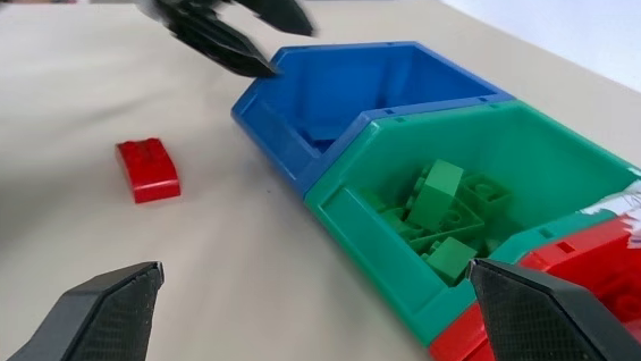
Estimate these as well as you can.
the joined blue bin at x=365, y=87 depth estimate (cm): 39.1
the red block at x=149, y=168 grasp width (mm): 32
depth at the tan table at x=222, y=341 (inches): 9.1
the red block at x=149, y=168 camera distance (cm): 30.9
